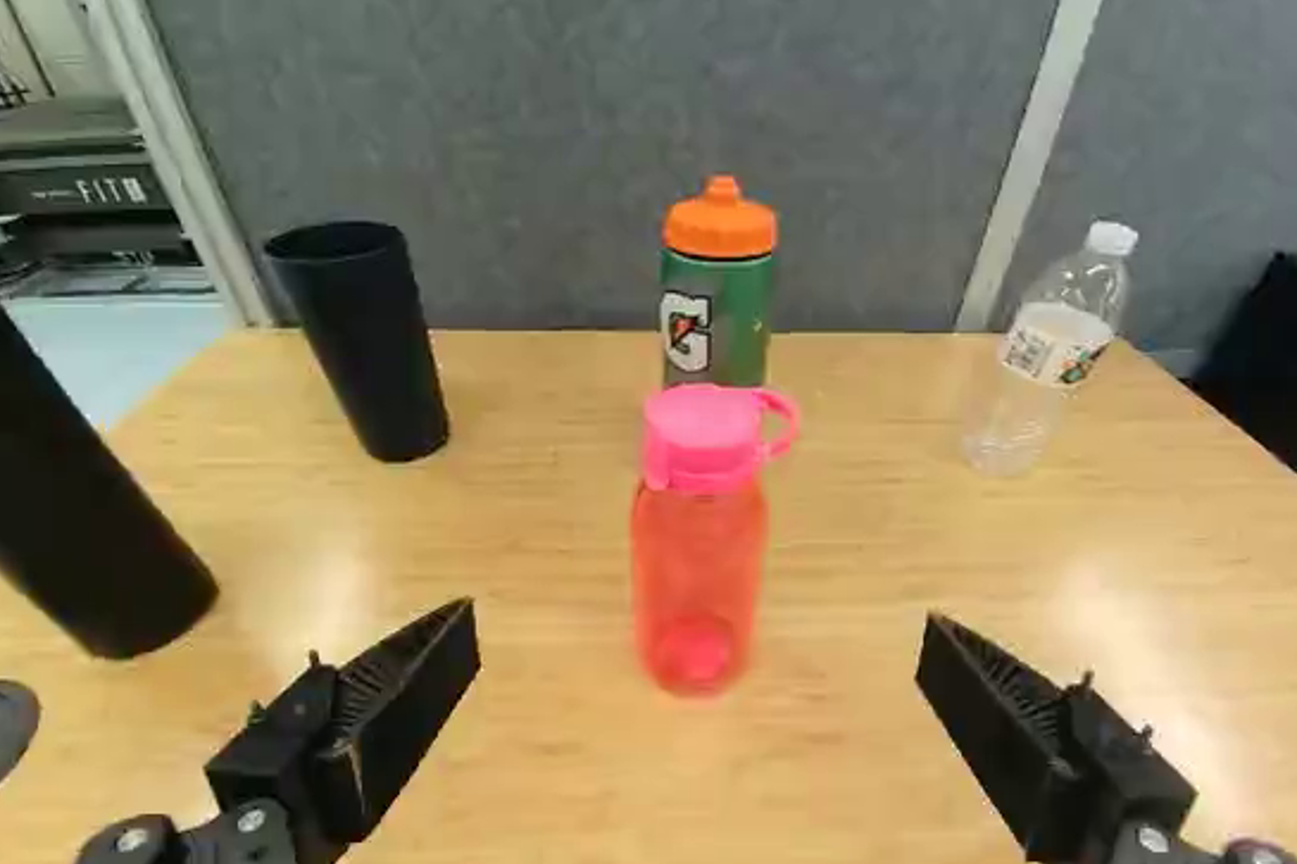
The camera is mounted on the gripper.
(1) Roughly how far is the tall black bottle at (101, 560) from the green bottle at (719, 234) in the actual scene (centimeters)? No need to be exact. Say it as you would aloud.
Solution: Thirty-eight centimetres
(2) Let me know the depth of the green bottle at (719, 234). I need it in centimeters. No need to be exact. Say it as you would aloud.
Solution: Thirty-two centimetres
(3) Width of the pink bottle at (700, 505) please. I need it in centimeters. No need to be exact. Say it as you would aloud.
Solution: Six centimetres
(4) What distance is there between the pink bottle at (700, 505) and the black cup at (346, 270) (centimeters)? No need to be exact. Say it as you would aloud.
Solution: Thirty centimetres
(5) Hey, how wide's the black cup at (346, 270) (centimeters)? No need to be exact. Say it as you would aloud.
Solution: Eight centimetres
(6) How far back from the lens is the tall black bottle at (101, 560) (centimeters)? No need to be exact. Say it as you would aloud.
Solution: Twenty-nine centimetres
